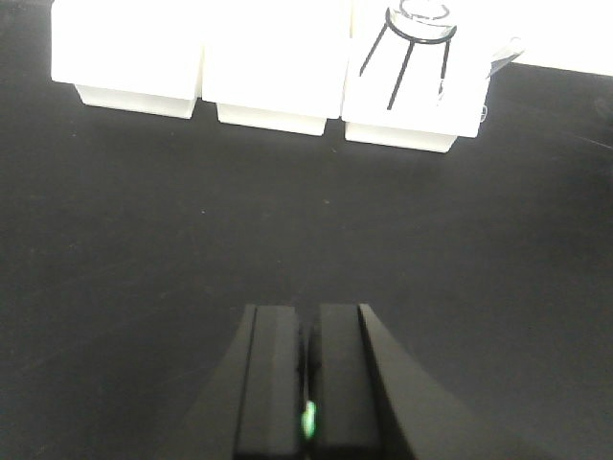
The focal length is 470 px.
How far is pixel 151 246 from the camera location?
47.0 centimetres

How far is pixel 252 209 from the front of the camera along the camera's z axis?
1.674 ft

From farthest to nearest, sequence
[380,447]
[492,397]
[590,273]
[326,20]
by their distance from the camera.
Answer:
[326,20] → [590,273] → [492,397] → [380,447]

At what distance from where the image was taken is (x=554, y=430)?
40.9 centimetres

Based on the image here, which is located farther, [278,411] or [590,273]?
[590,273]

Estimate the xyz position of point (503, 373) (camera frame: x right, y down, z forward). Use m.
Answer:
(0.180, 0.146, 0.435)

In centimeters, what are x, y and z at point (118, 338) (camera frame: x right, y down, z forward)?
(-16.4, 10.9, 41.3)

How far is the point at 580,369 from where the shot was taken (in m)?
0.445

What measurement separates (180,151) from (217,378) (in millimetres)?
488

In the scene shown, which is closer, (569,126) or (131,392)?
(131,392)

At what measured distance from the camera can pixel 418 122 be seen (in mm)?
531

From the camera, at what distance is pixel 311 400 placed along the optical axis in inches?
3.51

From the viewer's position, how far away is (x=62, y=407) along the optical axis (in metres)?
0.377

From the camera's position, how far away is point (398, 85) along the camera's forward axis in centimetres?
54.9

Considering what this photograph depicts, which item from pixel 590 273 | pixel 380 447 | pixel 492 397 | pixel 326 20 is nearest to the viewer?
pixel 380 447

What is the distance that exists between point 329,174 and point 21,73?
0.408 meters

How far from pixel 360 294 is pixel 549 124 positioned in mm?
392

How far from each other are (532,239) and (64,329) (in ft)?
1.581

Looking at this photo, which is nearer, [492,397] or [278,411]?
[278,411]

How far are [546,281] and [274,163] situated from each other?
0.322 metres

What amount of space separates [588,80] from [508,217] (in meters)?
0.333

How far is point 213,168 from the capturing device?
0.539 m

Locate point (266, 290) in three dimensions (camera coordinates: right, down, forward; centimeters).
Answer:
(-3.8, 7.5, 45.6)
